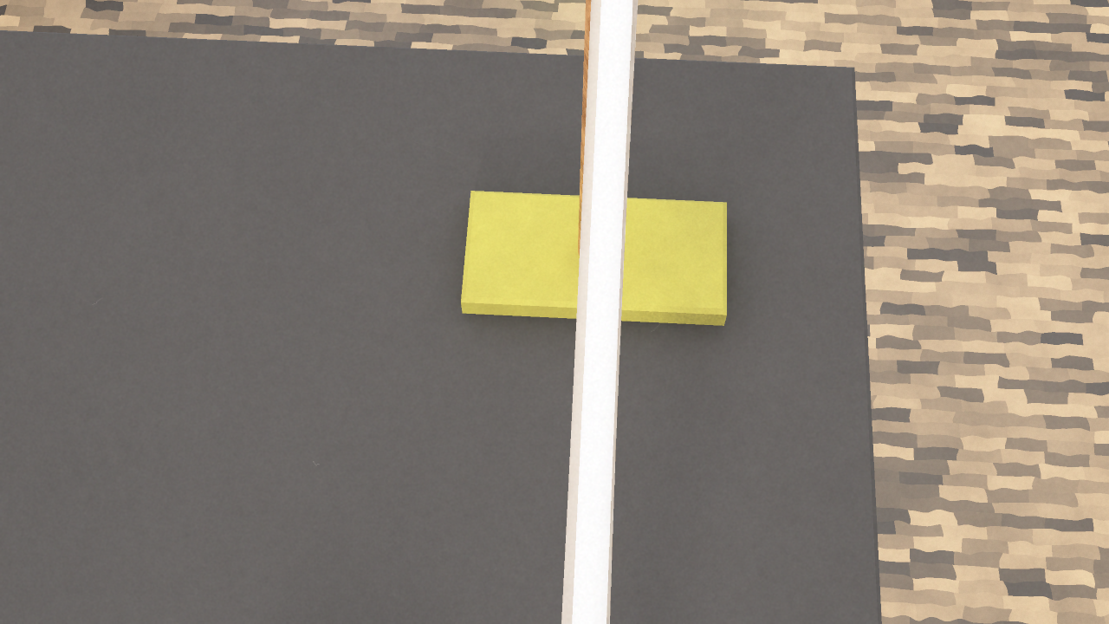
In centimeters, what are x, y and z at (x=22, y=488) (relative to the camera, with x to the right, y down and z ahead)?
(-22.0, 7.3, 56.8)

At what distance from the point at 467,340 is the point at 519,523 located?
0.280 ft

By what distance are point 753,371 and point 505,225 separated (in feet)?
0.411

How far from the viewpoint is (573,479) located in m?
0.329

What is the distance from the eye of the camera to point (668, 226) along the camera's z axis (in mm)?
604

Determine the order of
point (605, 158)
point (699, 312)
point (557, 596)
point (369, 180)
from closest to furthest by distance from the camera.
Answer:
point (605, 158), point (557, 596), point (699, 312), point (369, 180)

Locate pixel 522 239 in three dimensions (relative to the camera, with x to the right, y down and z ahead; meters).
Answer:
(-0.014, -0.032, 0.601)

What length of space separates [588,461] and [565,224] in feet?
1.136

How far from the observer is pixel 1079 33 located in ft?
5.252

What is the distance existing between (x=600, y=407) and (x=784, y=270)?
0.358 m

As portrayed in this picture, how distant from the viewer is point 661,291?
1.936 ft

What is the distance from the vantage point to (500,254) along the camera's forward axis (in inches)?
23.54

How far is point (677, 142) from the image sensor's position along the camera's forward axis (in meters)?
0.640

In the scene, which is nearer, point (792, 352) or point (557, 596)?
point (557, 596)

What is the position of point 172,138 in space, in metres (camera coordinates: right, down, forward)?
(-0.178, -0.081, 0.641)

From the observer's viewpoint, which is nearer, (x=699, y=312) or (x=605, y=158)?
(x=605, y=158)

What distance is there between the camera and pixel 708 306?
1.927 feet

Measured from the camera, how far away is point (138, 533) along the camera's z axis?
0.560m

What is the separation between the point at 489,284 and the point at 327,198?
93mm

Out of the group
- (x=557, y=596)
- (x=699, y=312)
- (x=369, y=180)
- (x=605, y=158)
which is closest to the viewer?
(x=605, y=158)

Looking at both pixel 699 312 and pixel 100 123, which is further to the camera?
pixel 100 123

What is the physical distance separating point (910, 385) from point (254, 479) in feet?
3.199

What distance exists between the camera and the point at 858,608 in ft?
1.794
